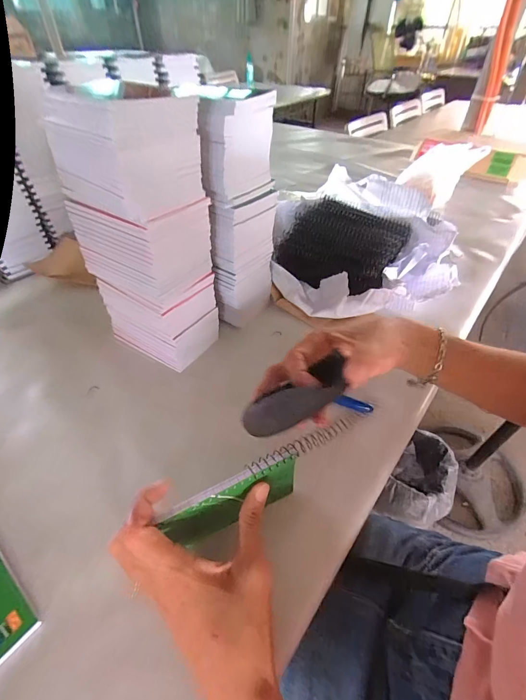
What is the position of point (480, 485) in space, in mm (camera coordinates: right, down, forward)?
(690, 430, 1044)

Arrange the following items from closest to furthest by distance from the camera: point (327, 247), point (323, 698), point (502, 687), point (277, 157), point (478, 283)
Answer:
point (502, 687)
point (323, 698)
point (327, 247)
point (478, 283)
point (277, 157)

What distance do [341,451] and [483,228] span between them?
638 mm

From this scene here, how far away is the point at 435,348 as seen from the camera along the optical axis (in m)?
0.328

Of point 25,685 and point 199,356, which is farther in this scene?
point 199,356

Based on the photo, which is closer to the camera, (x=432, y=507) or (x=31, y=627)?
(x=31, y=627)

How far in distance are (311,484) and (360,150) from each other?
115.8 centimetres

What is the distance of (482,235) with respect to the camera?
68.4 centimetres

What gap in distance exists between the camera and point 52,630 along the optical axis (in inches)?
9.48

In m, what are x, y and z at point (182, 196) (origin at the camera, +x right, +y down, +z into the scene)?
(-0.076, -0.147, 0.313)

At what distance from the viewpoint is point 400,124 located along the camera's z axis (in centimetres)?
179.3

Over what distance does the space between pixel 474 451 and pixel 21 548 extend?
1.228 metres

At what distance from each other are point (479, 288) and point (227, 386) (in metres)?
0.453

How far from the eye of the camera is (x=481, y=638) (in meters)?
0.269

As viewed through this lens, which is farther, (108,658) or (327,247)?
(327,247)

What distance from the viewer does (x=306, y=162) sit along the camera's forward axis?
37.75 inches

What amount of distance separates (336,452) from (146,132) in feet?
1.123

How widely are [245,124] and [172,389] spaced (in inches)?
11.94

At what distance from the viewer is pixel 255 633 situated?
0.202 meters

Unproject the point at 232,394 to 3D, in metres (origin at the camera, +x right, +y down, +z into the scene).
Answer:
(-0.037, 0.056, 0.407)

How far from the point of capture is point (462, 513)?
1.031m

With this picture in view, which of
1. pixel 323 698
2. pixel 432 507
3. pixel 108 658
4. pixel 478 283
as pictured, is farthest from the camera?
pixel 432 507

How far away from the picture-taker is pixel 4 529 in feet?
0.930
